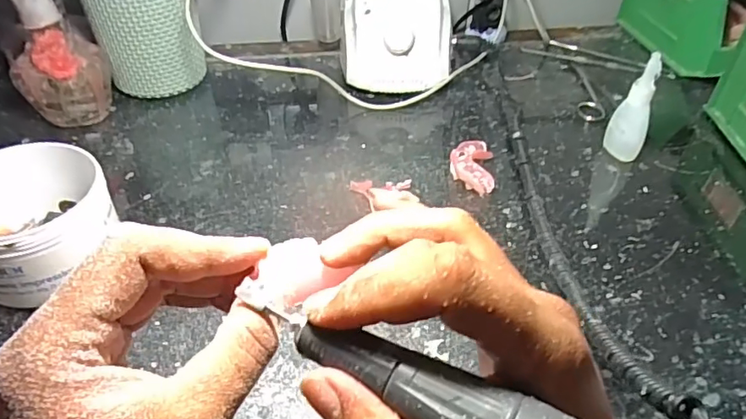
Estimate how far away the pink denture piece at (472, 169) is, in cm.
44.3
